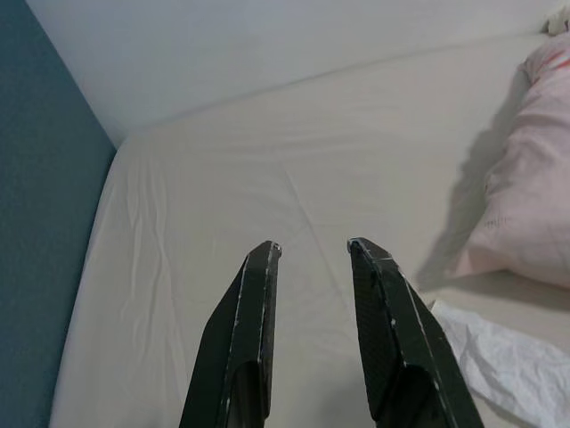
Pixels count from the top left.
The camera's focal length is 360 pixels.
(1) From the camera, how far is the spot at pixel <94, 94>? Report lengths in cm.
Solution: 81.8 centimeters.
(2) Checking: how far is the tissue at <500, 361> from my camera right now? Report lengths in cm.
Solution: 37.4 centimeters.
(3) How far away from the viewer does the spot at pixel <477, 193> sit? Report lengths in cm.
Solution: 54.4 centimeters.
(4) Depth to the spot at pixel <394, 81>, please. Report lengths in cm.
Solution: 81.8 centimeters.
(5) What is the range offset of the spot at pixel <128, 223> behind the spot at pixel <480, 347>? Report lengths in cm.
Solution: 28.6 centimeters.
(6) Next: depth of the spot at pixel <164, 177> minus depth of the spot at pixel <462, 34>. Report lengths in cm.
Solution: -12.9 centimeters.
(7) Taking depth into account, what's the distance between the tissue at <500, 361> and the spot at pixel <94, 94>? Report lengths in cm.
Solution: 90.0 centimeters.
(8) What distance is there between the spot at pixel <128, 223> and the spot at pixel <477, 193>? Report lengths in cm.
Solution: 59.9 centimeters.
